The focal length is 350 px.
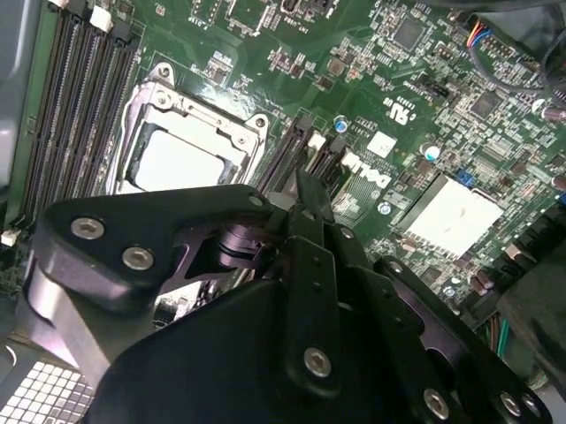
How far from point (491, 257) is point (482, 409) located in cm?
18.6

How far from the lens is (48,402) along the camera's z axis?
22.3 cm

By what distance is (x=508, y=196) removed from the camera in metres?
0.215

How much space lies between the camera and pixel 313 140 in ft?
0.587

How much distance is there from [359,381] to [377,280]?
0.119 ft

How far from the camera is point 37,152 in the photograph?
202 mm

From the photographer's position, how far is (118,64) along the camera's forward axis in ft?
0.581

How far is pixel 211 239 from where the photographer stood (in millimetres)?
112

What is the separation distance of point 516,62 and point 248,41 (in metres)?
0.138

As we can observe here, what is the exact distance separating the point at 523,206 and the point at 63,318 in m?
0.247

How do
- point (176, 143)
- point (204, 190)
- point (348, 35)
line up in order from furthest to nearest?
point (176, 143), point (348, 35), point (204, 190)

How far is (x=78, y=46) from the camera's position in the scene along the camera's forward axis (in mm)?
173

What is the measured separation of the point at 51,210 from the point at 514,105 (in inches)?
8.55

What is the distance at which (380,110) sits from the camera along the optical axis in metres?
0.190

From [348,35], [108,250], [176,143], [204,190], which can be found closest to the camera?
[108,250]

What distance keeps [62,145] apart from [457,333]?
0.215 meters

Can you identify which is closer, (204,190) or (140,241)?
(140,241)

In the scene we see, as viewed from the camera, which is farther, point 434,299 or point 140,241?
point 434,299

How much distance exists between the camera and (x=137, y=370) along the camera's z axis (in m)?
0.054

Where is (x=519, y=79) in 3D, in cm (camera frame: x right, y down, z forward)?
(12.5, -6.8, 18.2)

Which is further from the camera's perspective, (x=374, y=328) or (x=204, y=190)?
(x=204, y=190)

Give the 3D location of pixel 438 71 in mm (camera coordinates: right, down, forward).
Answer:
(81, -71, 180)

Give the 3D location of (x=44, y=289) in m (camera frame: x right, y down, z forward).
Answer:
(-0.047, 0.016, 0.069)
